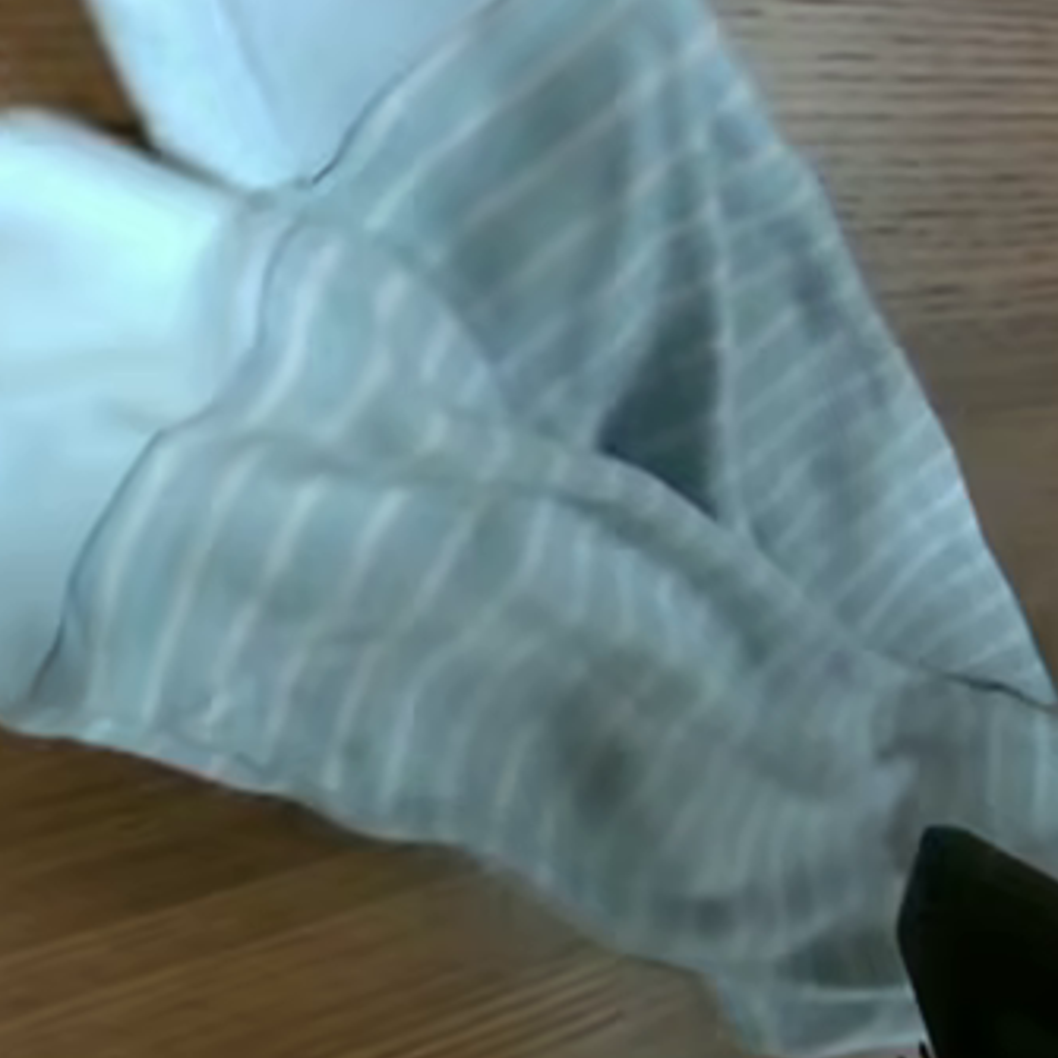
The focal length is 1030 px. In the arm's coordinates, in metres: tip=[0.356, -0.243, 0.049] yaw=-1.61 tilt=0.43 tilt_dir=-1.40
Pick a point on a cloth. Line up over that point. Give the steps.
Cloth: at (390, 478)
Going straight down, the gripper lands at: (244, 623)
Gap right in the image ≈ 0.021 m
Gap up in the image ≈ 0.019 m
Image right, in the arm's axes = (cos(yaw), sin(yaw)) = (cos(-1.61), sin(-1.61)) = (-0.039, -0.999)
Image up, in the arm's axes = (-sin(yaw), cos(yaw)) = (0.999, -0.039)
Move = gap right * image right + gap up * image up = 0.021 * (-0.039, -0.999) + 0.019 * (0.999, -0.039) = (0.018, -0.022) m
New position = tip + move = (0.356, -0.243) + (0.018, -0.022) = (0.374, -0.265) m
Distance to move = sqrt(0.018^2 + (-0.022)^2) = 0.028 m
Lined up to begin with (within 0.02 m)? 0.028 >= 0.02, so no
